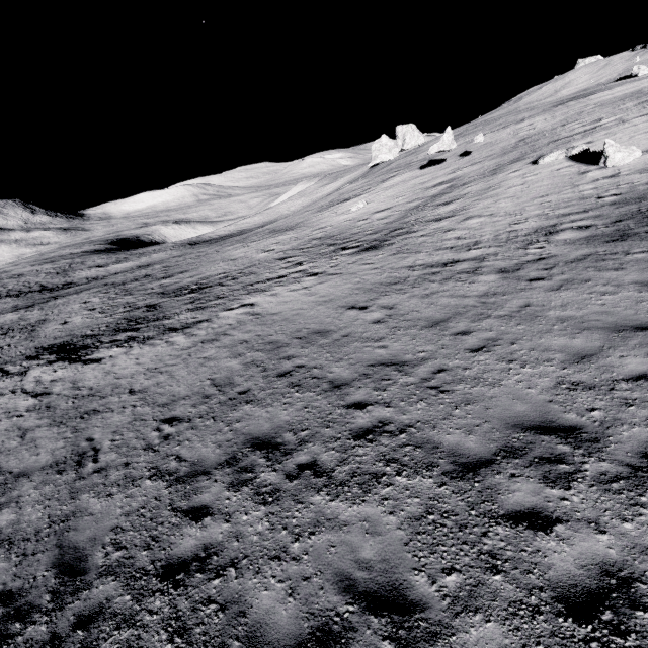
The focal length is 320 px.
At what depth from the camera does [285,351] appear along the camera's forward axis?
12.0m

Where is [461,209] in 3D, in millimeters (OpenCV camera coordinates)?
(9521, -7975, 22484)

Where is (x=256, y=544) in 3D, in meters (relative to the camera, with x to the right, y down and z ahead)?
(-1.14, 3.73, 5.49)

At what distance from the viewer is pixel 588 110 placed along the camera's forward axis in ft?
103

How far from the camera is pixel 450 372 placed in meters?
8.30

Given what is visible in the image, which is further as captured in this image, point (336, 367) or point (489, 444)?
point (336, 367)

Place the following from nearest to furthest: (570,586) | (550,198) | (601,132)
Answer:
(570,586)
(550,198)
(601,132)

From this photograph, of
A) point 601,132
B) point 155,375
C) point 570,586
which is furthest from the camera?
point 601,132

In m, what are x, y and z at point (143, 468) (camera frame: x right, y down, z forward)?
(-4.50, 3.59, 8.07)

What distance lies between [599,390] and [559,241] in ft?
31.6

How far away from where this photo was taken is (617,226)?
13.0 m

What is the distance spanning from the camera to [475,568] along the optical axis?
4336 mm

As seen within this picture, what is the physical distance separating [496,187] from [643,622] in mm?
25341

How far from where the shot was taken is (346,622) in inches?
165

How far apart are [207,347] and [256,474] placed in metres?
8.70

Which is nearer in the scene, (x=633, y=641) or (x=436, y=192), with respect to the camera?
(x=633, y=641)

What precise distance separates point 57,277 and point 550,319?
81.0m

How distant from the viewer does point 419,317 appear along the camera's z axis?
11.5 meters

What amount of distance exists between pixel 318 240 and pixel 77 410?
2227 cm

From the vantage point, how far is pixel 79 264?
75500 mm

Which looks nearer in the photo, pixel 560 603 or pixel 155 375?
pixel 560 603

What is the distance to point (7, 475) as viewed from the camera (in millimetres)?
9211

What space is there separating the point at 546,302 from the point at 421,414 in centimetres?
603
